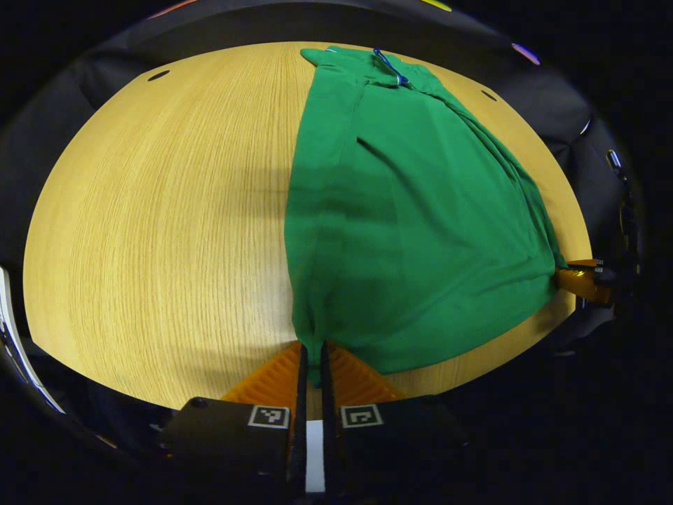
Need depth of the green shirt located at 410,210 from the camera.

18.3 centimetres

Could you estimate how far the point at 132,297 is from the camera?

11.8 centimetres

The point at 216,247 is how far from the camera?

14.4 centimetres

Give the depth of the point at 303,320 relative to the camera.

14.3 centimetres

